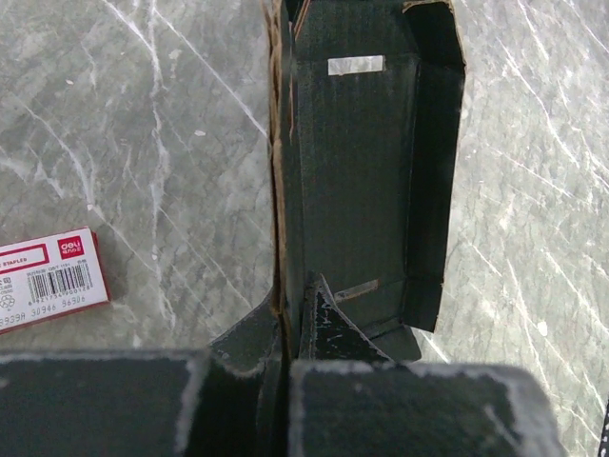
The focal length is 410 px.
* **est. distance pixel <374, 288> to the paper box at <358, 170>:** 73 mm.
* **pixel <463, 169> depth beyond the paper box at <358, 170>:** 91 mm.
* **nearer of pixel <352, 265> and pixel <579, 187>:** Pixel <352, 265>.
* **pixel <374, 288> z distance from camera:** 242 mm.
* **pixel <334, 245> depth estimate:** 220 mm.
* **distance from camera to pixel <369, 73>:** 194 mm.
